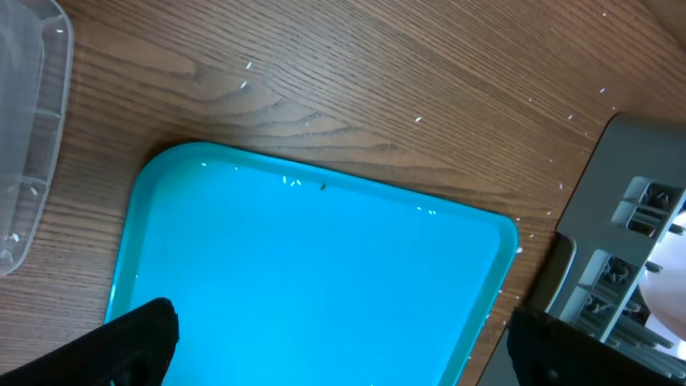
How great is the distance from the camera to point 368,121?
1.019 ft

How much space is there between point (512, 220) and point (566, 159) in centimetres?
10.1

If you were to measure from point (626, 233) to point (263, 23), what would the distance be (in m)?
0.44

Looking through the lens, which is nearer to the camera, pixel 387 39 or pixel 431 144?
pixel 387 39

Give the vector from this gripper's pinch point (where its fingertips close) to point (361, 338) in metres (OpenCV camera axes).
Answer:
(0.020, 0.127, 0.291)

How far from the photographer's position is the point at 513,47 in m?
0.34

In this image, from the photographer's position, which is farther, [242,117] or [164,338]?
[242,117]

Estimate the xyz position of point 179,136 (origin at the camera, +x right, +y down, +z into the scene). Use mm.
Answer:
(-122, -42, 257)

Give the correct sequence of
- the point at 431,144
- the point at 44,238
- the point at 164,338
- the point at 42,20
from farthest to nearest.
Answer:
the point at 431,144 > the point at 44,238 > the point at 42,20 > the point at 164,338

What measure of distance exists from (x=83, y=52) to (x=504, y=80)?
0.36m

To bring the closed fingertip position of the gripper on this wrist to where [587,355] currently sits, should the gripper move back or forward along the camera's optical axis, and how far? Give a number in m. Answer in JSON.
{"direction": "back", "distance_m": 0.029}

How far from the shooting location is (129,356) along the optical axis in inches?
2.95

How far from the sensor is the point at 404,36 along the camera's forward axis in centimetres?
30.0

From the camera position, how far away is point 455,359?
17.98 inches

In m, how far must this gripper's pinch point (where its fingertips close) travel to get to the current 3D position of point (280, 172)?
0.21

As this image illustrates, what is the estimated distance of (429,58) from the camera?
314mm

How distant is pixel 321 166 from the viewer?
0.31m

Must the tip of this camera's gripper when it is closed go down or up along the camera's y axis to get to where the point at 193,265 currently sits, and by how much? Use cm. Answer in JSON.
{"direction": "down", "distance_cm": 2.5}

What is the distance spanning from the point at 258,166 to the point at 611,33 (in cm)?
41.6

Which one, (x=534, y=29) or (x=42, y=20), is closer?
(x=42, y=20)

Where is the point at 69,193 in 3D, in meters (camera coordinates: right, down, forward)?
(-0.193, 0.000, 0.241)

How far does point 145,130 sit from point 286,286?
7.05 inches

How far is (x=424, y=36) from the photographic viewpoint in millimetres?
306

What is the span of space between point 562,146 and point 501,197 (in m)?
0.10

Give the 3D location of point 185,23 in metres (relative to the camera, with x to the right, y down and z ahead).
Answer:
(-0.109, -0.117, 0.237)

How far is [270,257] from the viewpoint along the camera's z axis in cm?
31.3

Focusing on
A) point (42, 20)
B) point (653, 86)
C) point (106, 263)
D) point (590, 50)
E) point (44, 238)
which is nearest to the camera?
point (42, 20)
